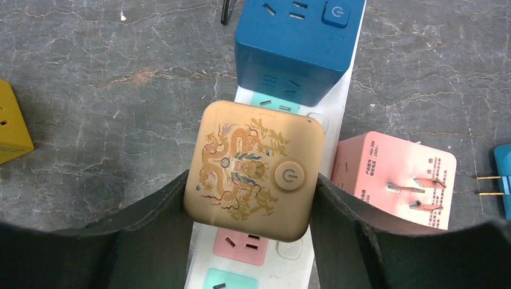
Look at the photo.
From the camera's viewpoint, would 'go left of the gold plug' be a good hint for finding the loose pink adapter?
no
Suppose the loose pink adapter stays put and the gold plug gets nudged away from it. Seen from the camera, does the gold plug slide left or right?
left
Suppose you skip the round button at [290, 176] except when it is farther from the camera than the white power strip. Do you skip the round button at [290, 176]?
yes
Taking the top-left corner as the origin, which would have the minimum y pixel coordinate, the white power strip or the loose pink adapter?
the loose pink adapter
